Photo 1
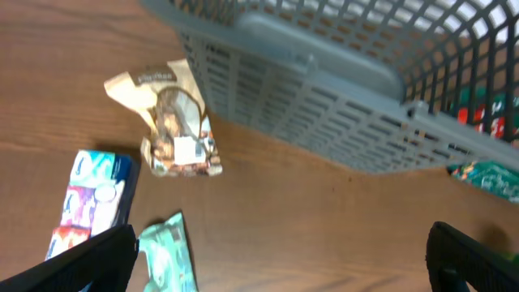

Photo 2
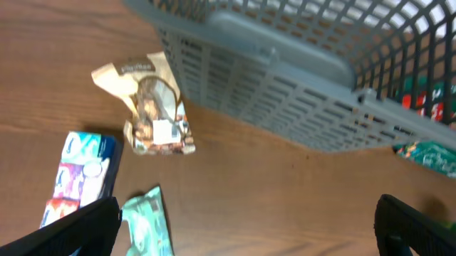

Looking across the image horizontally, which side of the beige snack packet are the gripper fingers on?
right
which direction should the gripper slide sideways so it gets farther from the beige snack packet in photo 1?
right
